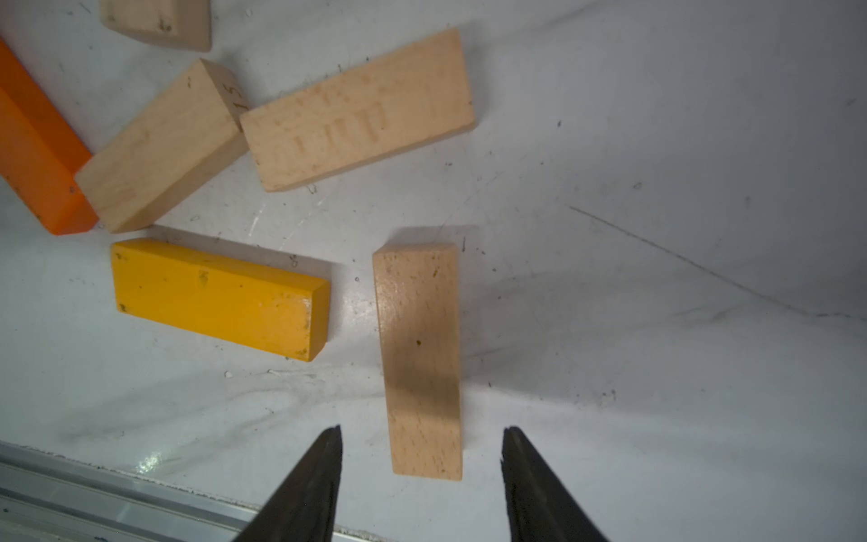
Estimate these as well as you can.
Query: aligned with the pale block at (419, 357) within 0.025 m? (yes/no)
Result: Yes.
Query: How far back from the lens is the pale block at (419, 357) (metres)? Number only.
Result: 0.110
